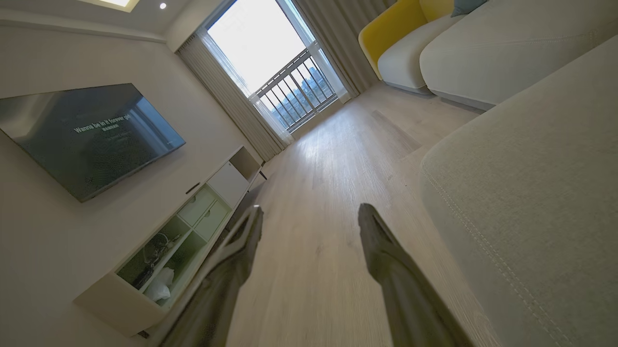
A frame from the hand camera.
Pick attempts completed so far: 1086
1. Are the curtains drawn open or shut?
drawn open
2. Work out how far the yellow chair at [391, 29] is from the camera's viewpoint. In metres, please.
~2.38 m
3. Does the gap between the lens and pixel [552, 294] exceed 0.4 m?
No
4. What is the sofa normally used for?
sitting and relaxing
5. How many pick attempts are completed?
1086 pick attempts have been completed so far.
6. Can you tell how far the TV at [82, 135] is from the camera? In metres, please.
~1.54 m
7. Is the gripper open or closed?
Open
